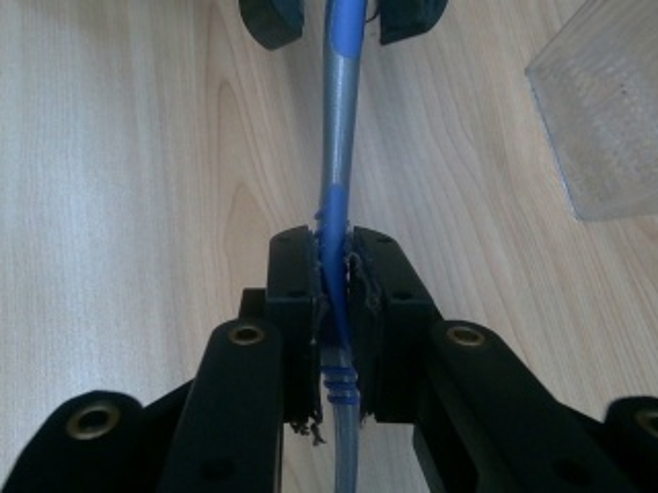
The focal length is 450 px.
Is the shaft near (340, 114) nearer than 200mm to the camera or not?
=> yes
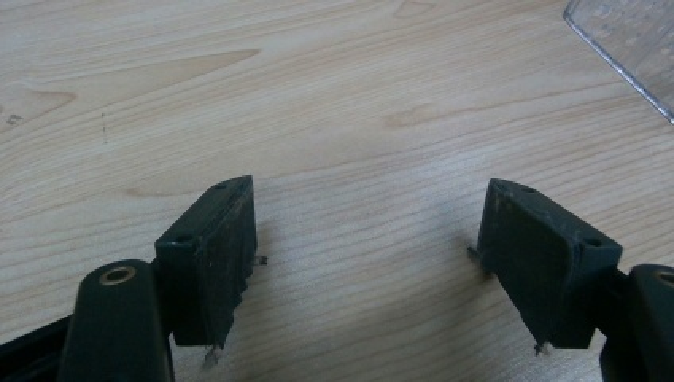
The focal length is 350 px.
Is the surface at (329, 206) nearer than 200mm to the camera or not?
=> yes
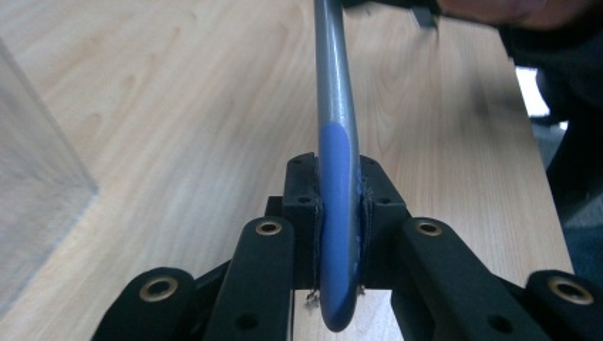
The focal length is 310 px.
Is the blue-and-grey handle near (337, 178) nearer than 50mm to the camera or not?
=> no
